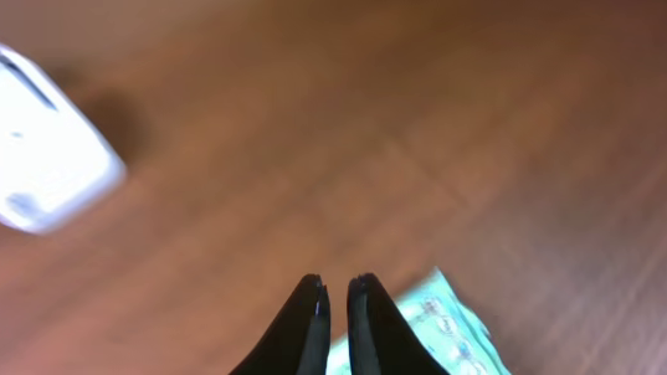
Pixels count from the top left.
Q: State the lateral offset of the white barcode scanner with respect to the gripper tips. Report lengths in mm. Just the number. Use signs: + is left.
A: 230
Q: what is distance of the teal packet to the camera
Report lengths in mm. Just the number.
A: 255
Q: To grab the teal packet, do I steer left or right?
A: right
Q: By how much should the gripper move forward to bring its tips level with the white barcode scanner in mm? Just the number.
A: 192
